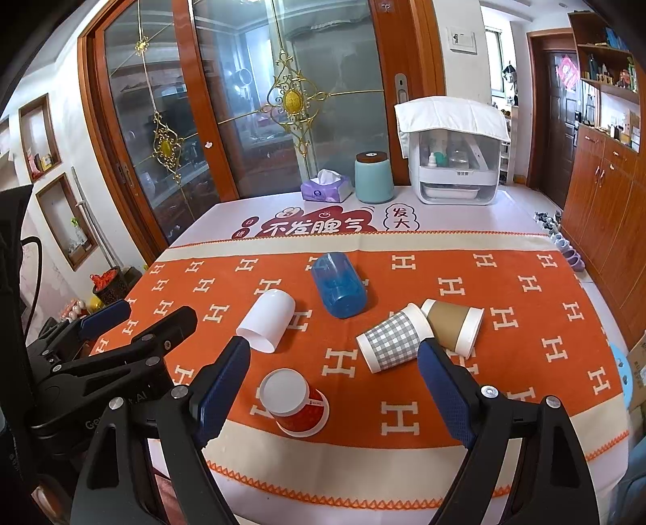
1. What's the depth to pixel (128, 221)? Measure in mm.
1060 mm or so.
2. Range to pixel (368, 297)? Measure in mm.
That's 434 mm.
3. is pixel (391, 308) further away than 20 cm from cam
Yes.
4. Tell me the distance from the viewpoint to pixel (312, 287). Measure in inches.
I'd estimate 18.7 in.
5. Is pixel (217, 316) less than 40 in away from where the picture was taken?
Yes.
